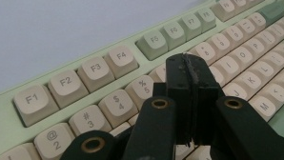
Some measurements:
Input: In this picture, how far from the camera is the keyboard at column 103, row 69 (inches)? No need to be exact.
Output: 5
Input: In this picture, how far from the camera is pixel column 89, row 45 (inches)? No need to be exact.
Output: 8
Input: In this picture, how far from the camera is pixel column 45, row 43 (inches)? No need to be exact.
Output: 7
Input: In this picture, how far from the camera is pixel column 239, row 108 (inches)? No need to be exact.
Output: 3
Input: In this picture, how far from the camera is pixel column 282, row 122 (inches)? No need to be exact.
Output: 5
